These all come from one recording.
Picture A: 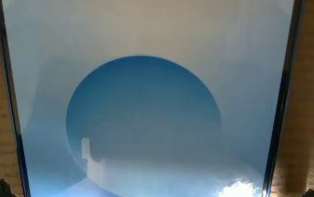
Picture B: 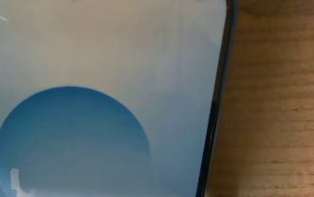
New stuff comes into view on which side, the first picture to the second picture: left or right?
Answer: right
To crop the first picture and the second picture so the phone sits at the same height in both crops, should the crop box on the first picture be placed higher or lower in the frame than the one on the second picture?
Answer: higher
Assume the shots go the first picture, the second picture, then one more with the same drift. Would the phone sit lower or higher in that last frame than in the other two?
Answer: lower
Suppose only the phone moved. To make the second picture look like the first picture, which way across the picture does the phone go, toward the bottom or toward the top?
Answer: toward the top
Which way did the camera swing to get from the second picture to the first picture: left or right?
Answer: left
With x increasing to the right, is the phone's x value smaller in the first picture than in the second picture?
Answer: no
